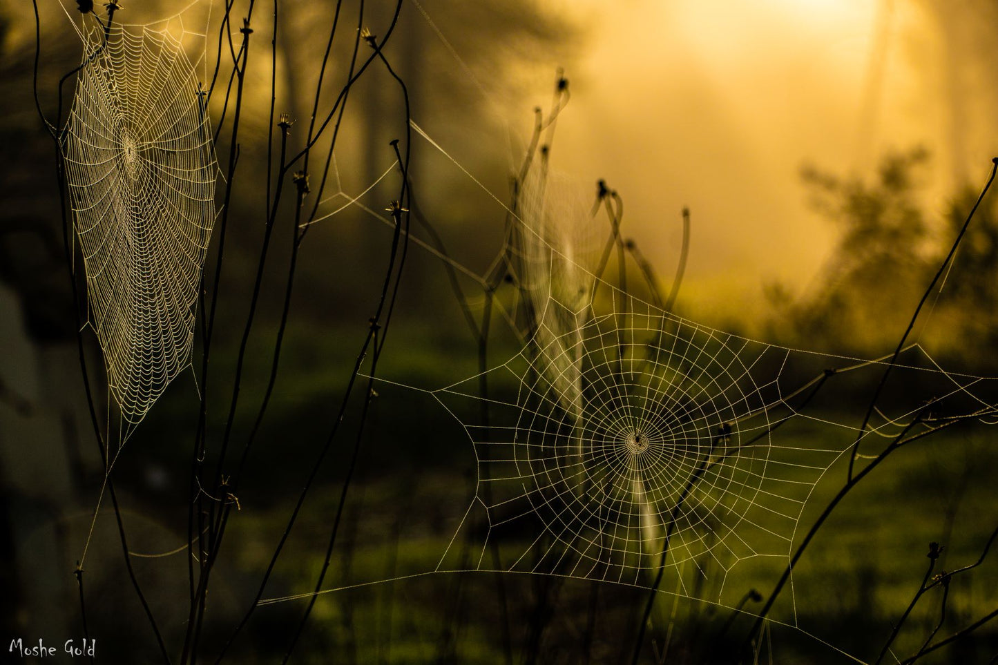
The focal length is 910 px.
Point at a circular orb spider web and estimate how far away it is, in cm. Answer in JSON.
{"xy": [641, 448], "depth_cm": 62.8}
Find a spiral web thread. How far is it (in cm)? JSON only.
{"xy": [141, 205], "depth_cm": 64.8}
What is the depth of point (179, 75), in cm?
62.8
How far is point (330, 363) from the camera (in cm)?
62.6
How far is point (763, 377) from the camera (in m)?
0.620
